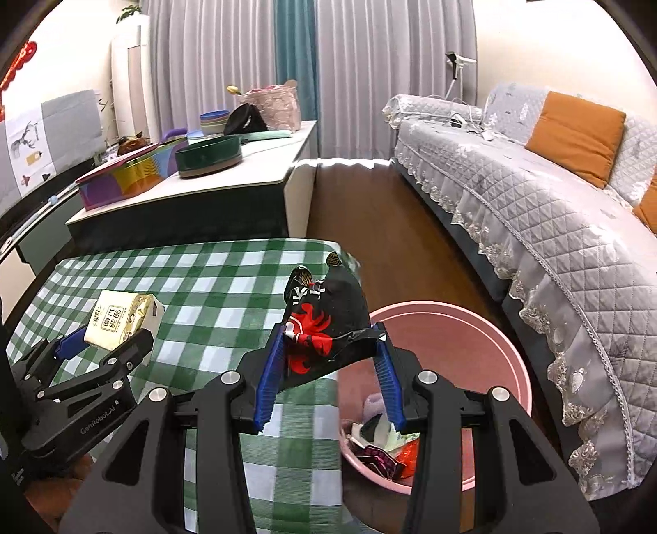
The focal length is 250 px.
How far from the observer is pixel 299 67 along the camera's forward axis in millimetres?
1474

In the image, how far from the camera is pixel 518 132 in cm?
98.5

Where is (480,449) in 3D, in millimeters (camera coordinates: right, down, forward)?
(48, 56, 53)

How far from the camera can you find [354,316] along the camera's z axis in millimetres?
115

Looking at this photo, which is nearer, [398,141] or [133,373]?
[133,373]

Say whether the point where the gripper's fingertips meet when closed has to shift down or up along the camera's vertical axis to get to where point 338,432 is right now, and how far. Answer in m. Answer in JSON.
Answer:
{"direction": "down", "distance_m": 0.095}

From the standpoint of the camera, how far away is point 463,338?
31.3 centimetres

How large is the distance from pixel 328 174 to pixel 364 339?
173.2 centimetres

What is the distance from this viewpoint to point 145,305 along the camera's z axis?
0.153 m

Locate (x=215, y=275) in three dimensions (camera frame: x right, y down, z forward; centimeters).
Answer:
(-16.1, 0.8, 33.5)

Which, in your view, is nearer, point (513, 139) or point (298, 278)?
point (298, 278)

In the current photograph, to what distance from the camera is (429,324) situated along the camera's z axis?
13.04 inches

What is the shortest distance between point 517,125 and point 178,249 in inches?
67.03

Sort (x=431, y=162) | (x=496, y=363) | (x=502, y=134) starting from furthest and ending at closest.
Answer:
(x=502, y=134) > (x=431, y=162) > (x=496, y=363)

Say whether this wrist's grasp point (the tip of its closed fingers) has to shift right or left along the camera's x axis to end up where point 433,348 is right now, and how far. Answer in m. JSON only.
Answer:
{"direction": "right", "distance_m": 0.158}

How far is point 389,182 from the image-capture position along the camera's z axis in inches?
61.26

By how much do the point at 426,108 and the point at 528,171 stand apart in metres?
1.182

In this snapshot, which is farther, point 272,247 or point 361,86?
point 361,86

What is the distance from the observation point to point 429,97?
164.9 cm

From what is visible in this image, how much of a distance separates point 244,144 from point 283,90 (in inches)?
10.62

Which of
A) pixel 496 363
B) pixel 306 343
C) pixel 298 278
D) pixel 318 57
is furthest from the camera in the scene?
pixel 318 57

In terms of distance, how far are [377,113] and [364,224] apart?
125.8 cm

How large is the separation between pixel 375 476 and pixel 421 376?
0.164 metres

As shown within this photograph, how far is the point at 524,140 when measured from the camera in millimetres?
937

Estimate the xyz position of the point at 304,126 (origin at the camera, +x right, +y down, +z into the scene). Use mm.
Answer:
(-103, -635, 986)

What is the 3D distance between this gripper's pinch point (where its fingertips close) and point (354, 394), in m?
0.292

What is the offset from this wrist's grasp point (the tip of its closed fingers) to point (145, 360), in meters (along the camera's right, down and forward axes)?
(-0.142, 0.033, 0.019)
